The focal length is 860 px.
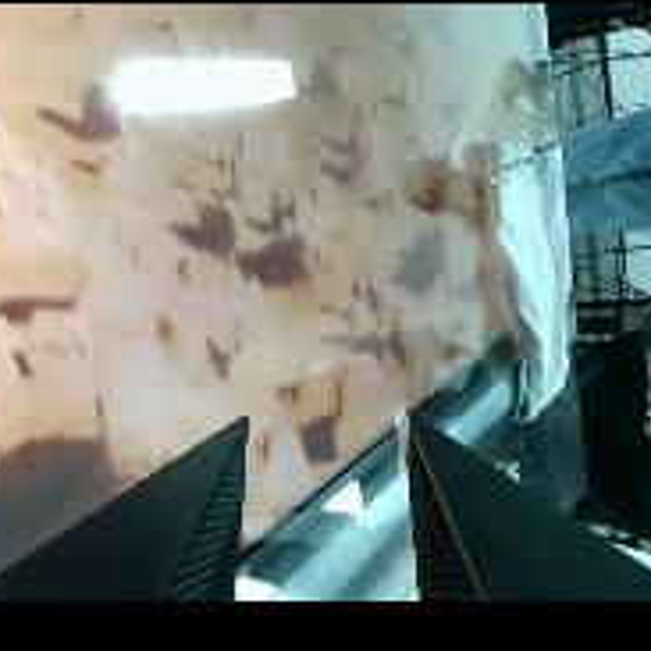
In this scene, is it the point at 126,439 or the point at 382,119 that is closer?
the point at 126,439

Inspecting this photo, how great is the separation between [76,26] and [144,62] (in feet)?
0.168

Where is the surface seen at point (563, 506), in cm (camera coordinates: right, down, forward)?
(33.4, 25.5, 120.2)

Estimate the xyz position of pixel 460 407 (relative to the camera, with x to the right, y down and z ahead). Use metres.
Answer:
(0.139, 0.085, 0.884)

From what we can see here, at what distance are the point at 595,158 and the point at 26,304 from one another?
216.2cm

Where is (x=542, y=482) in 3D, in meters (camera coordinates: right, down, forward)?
(0.281, 0.203, 1.112)

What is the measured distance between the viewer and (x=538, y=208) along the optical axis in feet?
3.550

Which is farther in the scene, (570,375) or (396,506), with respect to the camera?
(570,375)

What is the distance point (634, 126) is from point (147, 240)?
207.0 cm

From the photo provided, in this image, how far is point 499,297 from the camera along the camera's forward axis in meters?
0.988

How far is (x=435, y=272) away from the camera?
83.6 cm

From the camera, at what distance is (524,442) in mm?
1057

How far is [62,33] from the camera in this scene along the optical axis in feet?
1.403

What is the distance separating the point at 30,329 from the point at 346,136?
0.344 meters

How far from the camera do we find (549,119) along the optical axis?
44.16 inches

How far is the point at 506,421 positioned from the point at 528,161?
320mm

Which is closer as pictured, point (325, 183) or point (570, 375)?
point (325, 183)

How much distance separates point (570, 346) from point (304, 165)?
0.710 meters

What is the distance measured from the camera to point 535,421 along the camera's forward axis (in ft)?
3.589

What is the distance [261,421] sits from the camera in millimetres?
586

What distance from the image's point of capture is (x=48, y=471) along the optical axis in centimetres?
42.6

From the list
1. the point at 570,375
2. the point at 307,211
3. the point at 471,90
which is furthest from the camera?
the point at 570,375

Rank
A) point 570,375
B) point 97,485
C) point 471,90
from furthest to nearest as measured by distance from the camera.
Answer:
point 570,375 → point 471,90 → point 97,485
